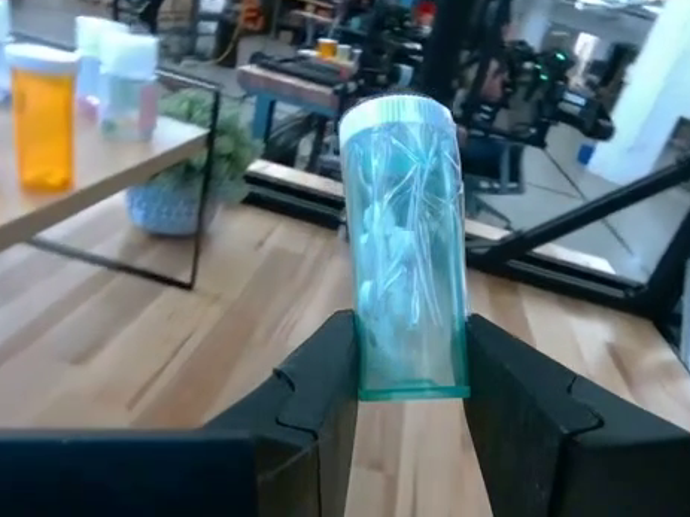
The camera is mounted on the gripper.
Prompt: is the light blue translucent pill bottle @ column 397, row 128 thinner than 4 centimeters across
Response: Yes

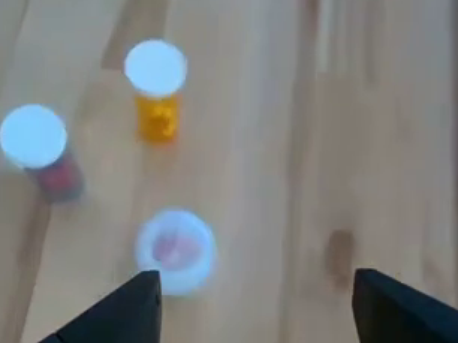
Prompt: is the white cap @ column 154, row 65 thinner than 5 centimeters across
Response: Yes

